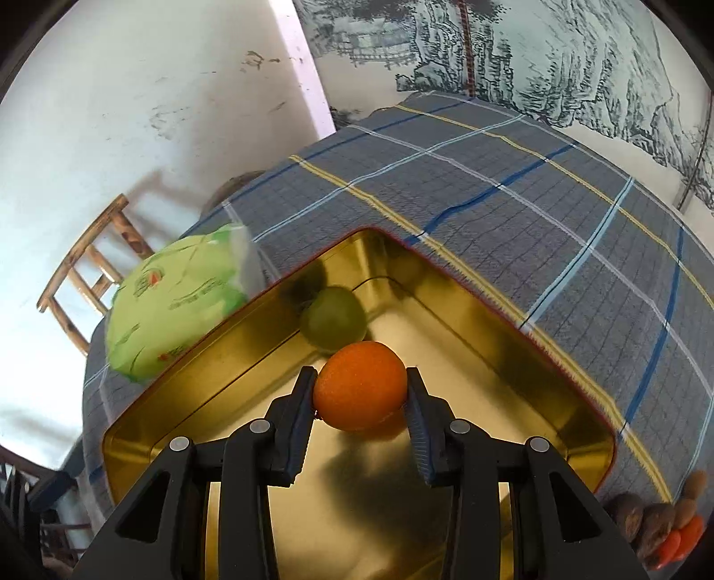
<question>Check which of pixel (375, 104) and pixel (328, 172) is farther from the camera.
A. pixel (328, 172)
B. pixel (375, 104)</question>
<answer>B.</answer>
<question>Check which of pixel (424, 192) and pixel (443, 478) is farther from the camera.
A. pixel (424, 192)
B. pixel (443, 478)</question>
<answer>A.</answer>
<question>Check which of pixel (498, 163) and pixel (214, 251) is farther from the camera.
A. pixel (214, 251)
B. pixel (498, 163)</question>
<answer>B.</answer>
